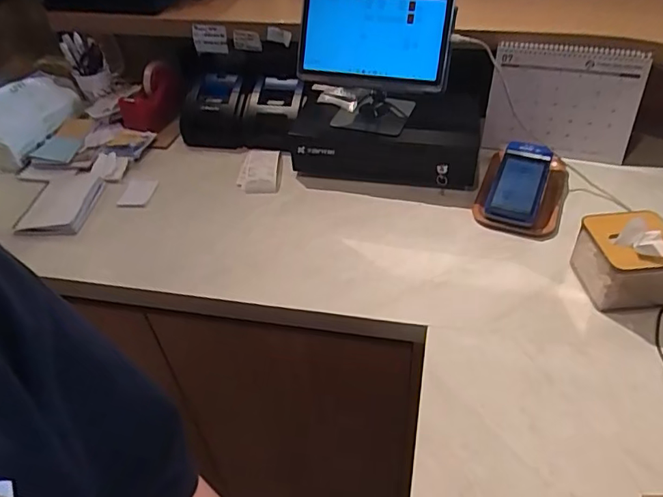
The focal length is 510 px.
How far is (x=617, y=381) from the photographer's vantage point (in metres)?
0.598

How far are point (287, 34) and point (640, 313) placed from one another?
2.555ft

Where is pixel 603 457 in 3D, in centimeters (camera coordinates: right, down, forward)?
(29.3, 22.5, 53.6)

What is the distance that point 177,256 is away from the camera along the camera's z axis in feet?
2.711

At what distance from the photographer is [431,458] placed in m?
0.558

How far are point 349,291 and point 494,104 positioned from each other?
51.5cm

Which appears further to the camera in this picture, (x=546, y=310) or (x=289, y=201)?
(x=289, y=201)

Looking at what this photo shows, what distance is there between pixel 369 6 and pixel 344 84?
0.128 metres

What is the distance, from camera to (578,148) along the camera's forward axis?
3.123 feet

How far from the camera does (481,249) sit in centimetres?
78.9

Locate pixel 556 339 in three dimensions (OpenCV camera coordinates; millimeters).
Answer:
(294, 119, 651)

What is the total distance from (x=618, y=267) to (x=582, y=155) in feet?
1.271

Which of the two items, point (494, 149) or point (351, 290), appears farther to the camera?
point (494, 149)

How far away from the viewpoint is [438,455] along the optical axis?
22.04 inches

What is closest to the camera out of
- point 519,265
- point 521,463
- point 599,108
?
point 521,463

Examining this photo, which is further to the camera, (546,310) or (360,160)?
(360,160)

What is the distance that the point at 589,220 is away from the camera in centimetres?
69.7

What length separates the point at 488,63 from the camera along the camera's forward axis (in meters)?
0.900

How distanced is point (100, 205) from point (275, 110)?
1.235 ft

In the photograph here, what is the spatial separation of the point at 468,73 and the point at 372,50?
182 mm

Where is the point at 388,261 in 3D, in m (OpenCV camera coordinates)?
(0.089, 0.021, 0.780)

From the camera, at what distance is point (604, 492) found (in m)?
0.511

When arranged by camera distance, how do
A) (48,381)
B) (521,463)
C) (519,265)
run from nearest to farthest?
1. (48,381)
2. (521,463)
3. (519,265)
